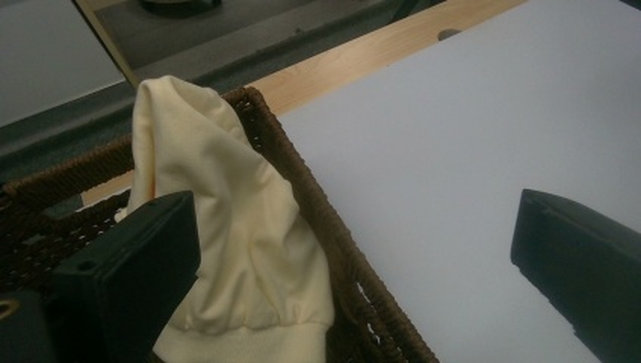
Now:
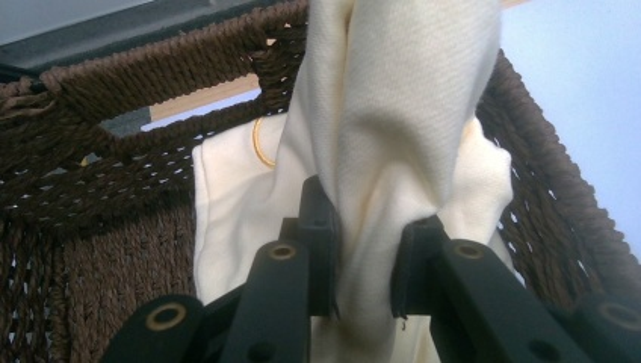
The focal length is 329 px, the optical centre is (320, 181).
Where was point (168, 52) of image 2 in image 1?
[88, 160]
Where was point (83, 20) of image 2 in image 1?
[5, 124]
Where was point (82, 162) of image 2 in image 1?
[29, 242]
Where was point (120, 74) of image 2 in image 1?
[57, 177]
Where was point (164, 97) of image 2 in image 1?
[88, 187]
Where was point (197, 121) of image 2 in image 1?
[116, 199]
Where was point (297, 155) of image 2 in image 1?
hidden
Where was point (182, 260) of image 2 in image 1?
hidden
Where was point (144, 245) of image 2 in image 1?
hidden
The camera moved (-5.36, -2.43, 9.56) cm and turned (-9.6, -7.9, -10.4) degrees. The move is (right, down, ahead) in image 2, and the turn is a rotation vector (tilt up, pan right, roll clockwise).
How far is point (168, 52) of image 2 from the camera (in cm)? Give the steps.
Match in image 1: (88, 160)
Lens distortion: small
With the camera's turn undone = (88, 160) rotated by (9.6, 7.9, 10.4) degrees = (156, 72)
Parallax in y = 72 - 52 = 20 px
Pixels from centre = 72 - 181 = -109 px
Depth = (focal length · move down - pixels from centre · move ahead) / parallax = (329 · (-2.43) - (-109) · 9.56) / 20 = (-799.47 - (-1042.04)) / 20 = 242.57 / 20 = 12.1 cm
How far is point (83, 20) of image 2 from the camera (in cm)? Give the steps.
Match in image 1: (5, 124)
Lens distortion: small
With the camera's turn undone = (5, 124) rotated by (9.6, 7.9, 10.4) degrees = (87, 25)
Parallax in y = 25 - 20 = 5 px, too small to triangulate
Depth ≈ 111.6 cm
